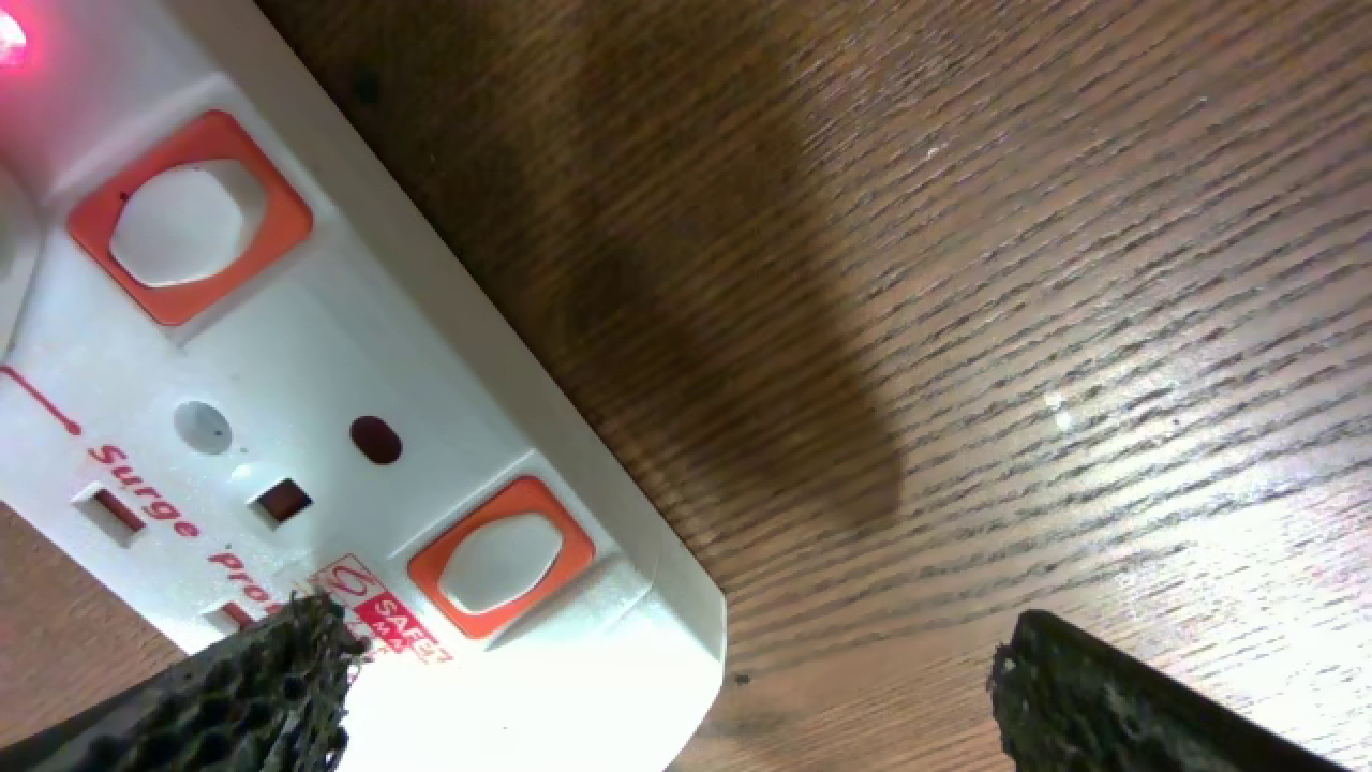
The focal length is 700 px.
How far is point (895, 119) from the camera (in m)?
0.089
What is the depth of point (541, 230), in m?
0.097
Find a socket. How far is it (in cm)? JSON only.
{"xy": [324, 408], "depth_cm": 8.4}
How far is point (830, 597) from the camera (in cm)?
12.2
